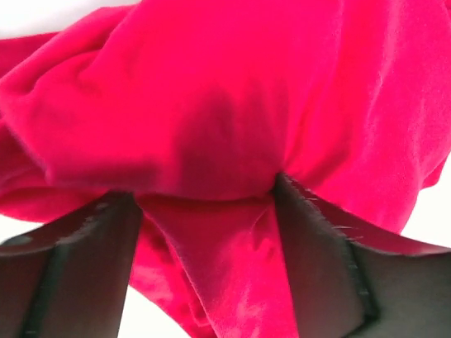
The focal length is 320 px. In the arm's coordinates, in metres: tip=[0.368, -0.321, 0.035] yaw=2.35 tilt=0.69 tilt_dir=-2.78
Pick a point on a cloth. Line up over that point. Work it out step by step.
Cloth: at (303, 60)
Spot straight below the gripper: (204, 179)
Gap right in the picture ≈ 0.034 m
Gap up in the picture ≈ 0.053 m
Picture right, in the arm's axes = (cos(yaw), sin(yaw)) = (cos(2.35), sin(2.35)) = (-0.703, 0.711)
Picture up, in the arm's axes = (-sin(yaw), cos(yaw)) = (-0.711, -0.703)
Move = gap right × picture right + gap up × picture up = 0.034 × (-0.703, 0.711) + 0.053 × (-0.711, -0.703) = (-0.062, -0.013) m
Target = tip + move = (0.368, -0.321) + (-0.062, -0.013) = (0.306, -0.334) m
Length of the move = √((-0.062)² + (-0.013)²) = 0.063 m
Already lined up (within 0.02 m)? 0.063 ≥ 0.02, so no
